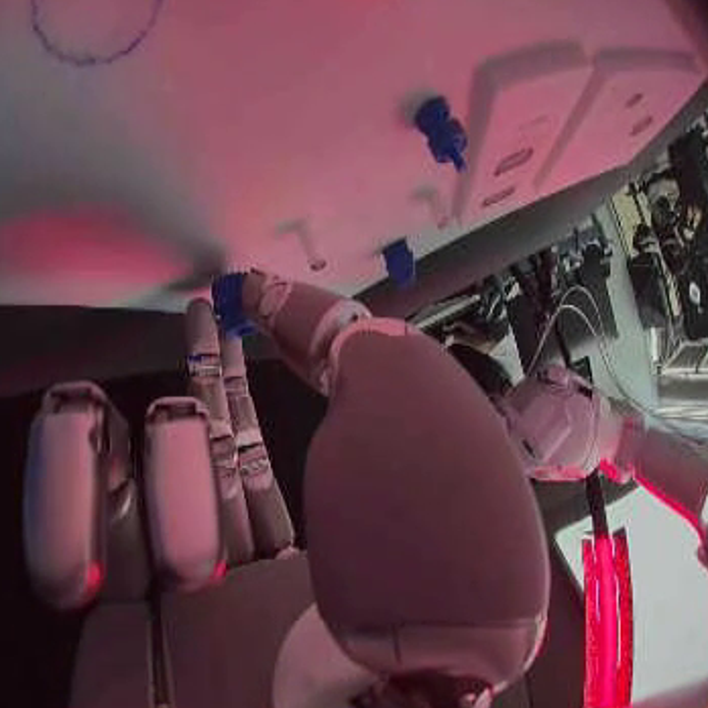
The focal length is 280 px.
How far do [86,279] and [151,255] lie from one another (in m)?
0.027

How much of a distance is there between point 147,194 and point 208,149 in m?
0.022

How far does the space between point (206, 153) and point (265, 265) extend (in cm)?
7.6

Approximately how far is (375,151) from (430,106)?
0.026 m

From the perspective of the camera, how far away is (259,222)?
108 mm

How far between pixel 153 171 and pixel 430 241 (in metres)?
0.208

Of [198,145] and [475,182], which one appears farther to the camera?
[475,182]

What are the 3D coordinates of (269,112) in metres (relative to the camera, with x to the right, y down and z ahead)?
(-0.021, -0.056, 0.066)

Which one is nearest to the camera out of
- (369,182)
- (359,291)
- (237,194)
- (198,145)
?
(198,145)

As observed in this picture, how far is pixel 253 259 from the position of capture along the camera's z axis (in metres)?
0.129

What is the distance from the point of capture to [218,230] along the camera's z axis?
0.097 metres

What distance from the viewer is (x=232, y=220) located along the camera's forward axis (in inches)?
3.83

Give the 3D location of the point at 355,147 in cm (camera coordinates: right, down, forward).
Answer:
(0.3, -6.3, 9.6)

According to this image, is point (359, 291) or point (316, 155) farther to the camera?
point (359, 291)

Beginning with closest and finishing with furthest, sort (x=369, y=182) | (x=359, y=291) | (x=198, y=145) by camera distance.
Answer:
(x=198, y=145) < (x=369, y=182) < (x=359, y=291)

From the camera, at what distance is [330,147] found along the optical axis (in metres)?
0.090

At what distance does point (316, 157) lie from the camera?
9.2cm

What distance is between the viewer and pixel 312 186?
0.105 meters

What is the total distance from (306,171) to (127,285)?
0.081m

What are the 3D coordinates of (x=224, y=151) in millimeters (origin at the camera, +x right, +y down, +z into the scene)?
(-36, -50, 69)

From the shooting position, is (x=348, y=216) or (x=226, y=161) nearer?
(x=226, y=161)

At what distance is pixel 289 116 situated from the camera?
0.233 ft

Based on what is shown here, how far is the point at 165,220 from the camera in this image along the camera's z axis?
0.076 m
